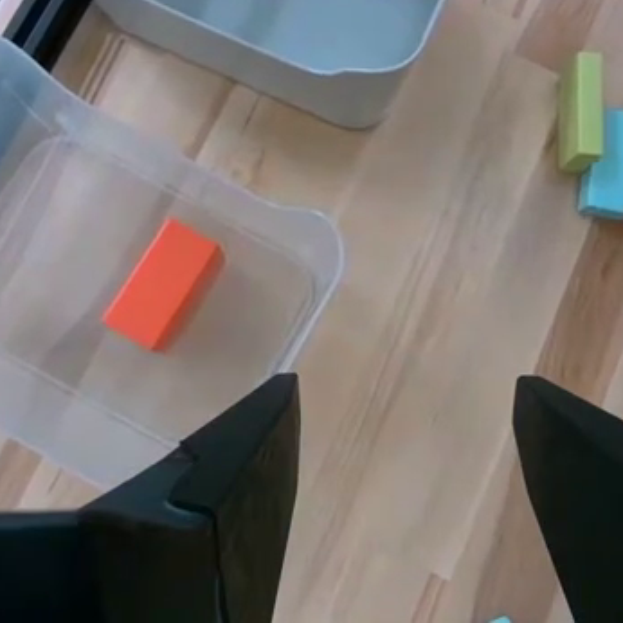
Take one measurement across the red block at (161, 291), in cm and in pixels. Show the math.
Physical span ≈ 6.1 cm
Edge pixels: (130, 339), (199, 234)
Apparent span = √((199 - 130)² + (339 - 234)²) = 126 px
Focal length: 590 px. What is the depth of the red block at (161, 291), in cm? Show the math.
Distance from the camera = focal length · physical span / apparent span = 590 · 6.1 / 126 = 28.6 cm
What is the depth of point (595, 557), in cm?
7.6
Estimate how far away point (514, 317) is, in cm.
33.3
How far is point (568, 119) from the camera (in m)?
0.336
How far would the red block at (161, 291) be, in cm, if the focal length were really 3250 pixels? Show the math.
Distance from the camera = focal length · physical span / apparent span = 3250 · 6.1 / 126 = 157.3 cm
